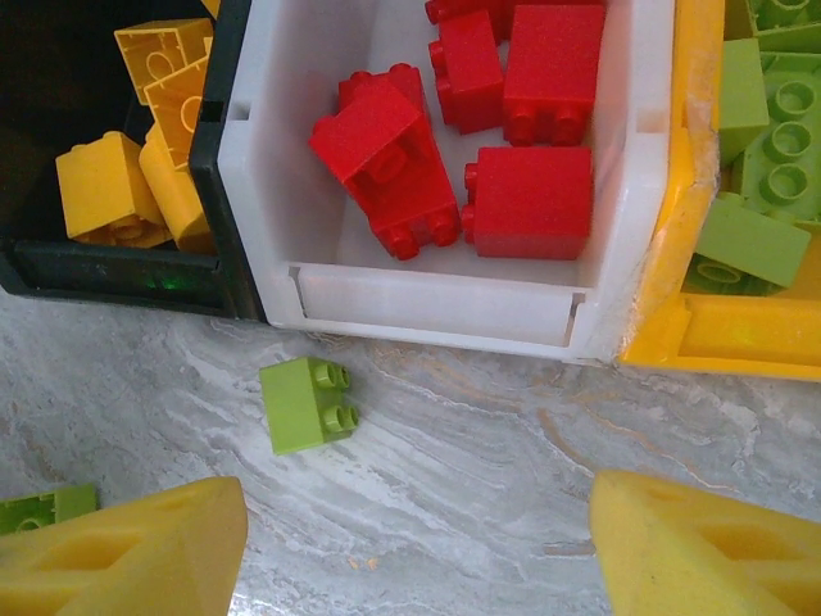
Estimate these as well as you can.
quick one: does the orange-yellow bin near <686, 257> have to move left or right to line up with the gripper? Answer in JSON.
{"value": "left"}
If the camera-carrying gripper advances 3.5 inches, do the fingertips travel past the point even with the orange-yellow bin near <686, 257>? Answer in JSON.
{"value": true}
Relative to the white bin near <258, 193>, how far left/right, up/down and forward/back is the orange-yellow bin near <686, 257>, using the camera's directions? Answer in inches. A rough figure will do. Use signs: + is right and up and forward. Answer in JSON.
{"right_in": 5, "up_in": -1, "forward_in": -1}
